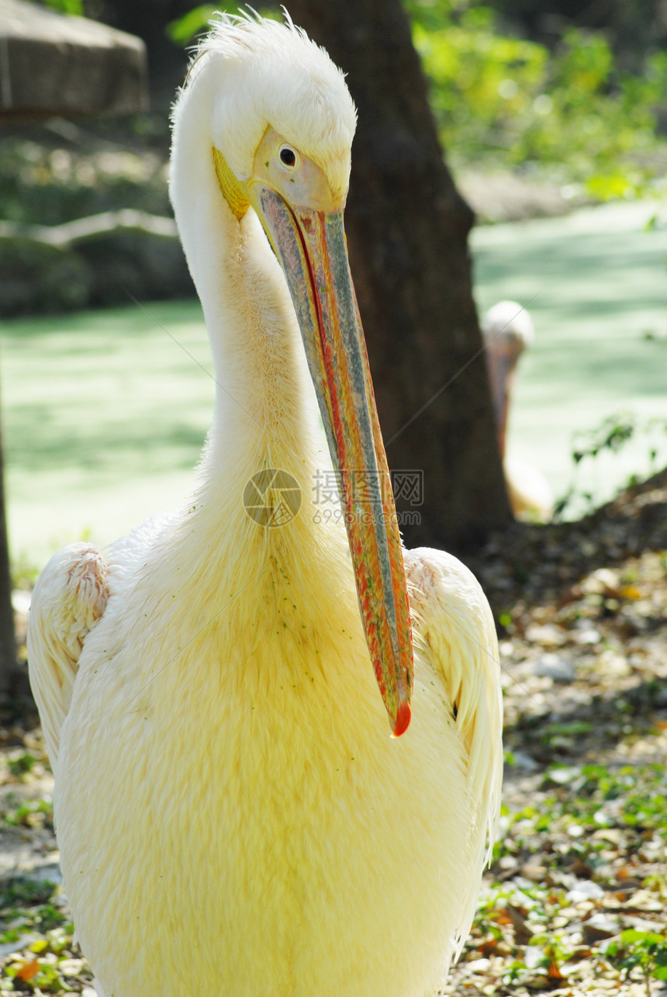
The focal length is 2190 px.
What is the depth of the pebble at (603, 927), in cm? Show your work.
Opposite edges: (582, 938), (618, 924)
Real size ≈ 8.7 cm
Size in pixels = √((618 - 582)² + (938 - 924)²) = 39 px
Depth = focal length · real size / size in pixels = 2190 · 8.7 / 39 = 488.5 cm
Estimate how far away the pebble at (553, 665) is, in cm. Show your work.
Opposite edges: (533, 664), (575, 675)
Real size ≈ 15.2 cm
Size in pixels = √((575 - 533)² + (675 - 664)²) = 43 px
Depth = focal length · real size / size in pixels = 2190 · 15.2 / 43 = 774.1 cm
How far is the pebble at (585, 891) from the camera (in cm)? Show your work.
Opposite edges: (565, 897), (603, 891)
Real size ≈ 9.3 cm
Size in pixels = √((603 - 565)² + (897 - 891)²) = 38 px
Depth = focal length · real size / size in pixels = 2190 · 9.3 / 38 = 536.0 cm
